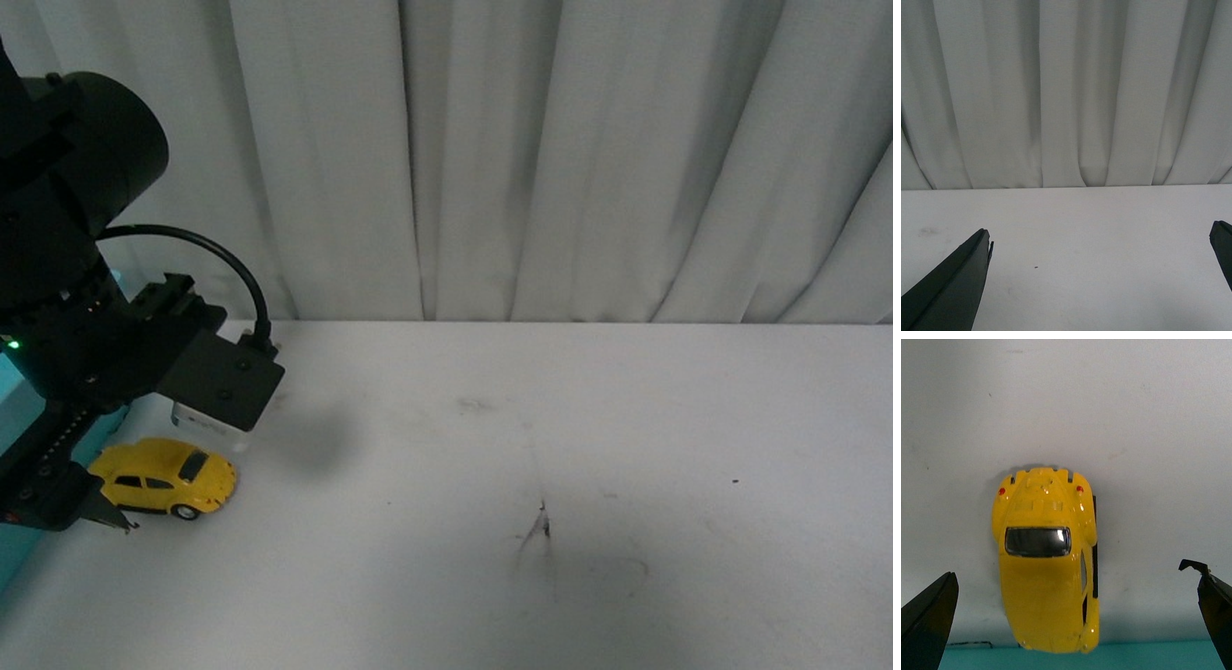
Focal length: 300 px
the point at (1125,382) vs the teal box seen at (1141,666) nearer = the point at (1125,382)
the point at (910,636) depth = 6.8 cm
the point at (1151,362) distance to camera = 11.5 cm
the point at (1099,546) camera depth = 15.3 cm
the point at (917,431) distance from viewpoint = 13.0 cm
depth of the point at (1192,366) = 11.6 cm
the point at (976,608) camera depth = 17.7 cm
